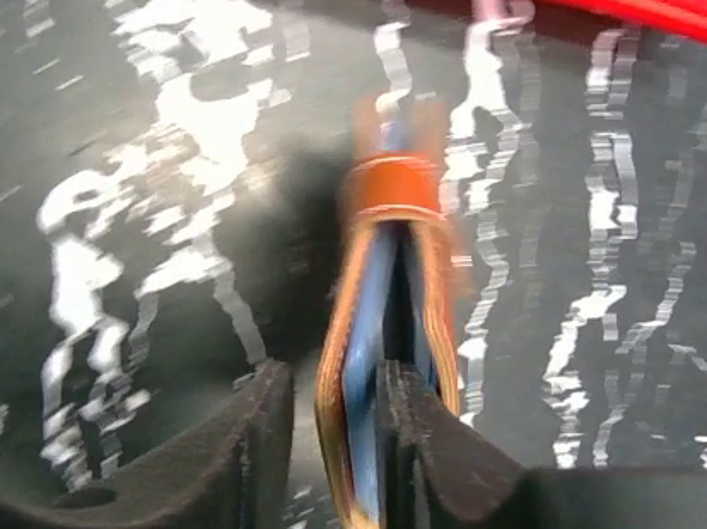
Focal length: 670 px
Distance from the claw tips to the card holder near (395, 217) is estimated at four centimetres.
